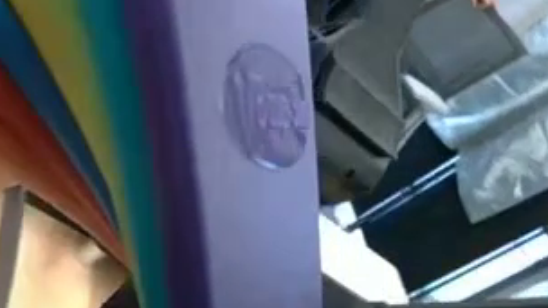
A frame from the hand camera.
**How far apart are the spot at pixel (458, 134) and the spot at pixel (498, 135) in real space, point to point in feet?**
0.4

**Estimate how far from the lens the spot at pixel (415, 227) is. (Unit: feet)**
6.7

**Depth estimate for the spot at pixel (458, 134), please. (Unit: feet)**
6.4

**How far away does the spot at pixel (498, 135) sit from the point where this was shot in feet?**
6.3

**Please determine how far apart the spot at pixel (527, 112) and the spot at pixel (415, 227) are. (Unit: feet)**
1.6

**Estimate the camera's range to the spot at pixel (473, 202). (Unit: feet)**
6.3

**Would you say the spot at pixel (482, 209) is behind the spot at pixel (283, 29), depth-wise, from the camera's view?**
Yes.

